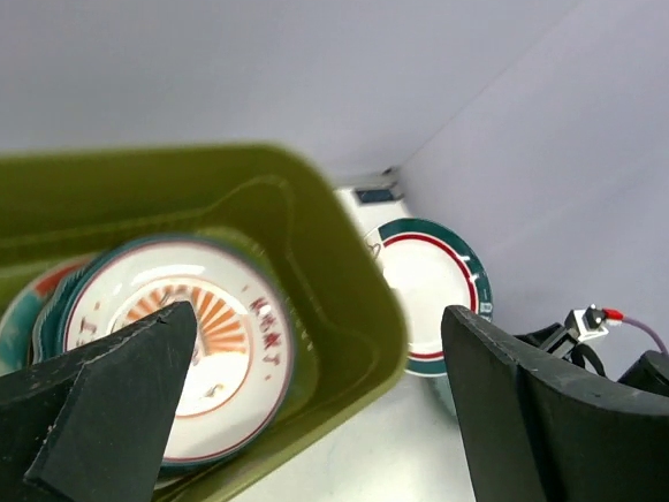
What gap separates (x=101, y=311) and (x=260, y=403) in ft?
0.501

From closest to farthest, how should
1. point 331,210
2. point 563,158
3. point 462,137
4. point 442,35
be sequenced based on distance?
1. point 331,210
2. point 442,35
3. point 563,158
4. point 462,137

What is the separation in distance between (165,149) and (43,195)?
0.336 feet

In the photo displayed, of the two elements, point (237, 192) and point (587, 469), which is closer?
point (587, 469)

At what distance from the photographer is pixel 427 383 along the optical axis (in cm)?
65.9

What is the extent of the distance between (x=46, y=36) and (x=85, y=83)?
5.8cm

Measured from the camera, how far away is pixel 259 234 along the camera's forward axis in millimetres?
552

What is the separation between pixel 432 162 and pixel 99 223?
616 millimetres

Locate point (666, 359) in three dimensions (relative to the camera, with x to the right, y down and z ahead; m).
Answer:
(0.326, 0.107, 0.438)

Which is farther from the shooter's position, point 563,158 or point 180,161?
point 563,158

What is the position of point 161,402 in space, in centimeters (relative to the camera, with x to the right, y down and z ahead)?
(-4.8, 4.2, 12.3)

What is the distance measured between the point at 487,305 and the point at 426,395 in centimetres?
16.5

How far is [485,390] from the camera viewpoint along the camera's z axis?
10.5cm

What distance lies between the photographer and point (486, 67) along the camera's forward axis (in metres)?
0.717

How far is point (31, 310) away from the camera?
36.3cm

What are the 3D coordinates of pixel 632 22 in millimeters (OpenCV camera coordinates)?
(406, -311, 619)

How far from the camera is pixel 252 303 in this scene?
433 millimetres

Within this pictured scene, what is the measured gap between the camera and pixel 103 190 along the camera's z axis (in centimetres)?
39.1

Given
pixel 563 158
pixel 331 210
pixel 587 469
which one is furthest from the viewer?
pixel 563 158

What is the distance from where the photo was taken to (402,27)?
1.791 ft

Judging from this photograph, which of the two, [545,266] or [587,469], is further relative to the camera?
[545,266]

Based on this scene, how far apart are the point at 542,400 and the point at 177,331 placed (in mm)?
102

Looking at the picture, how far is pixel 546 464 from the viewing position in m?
0.076
